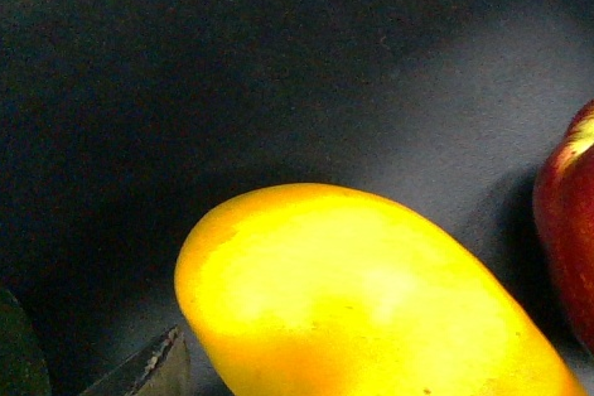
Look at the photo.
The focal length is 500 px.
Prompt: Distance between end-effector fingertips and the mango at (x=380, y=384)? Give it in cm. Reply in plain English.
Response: The distance separating the mango at (x=380, y=384) from the fingertips is 1.1 centimetres.

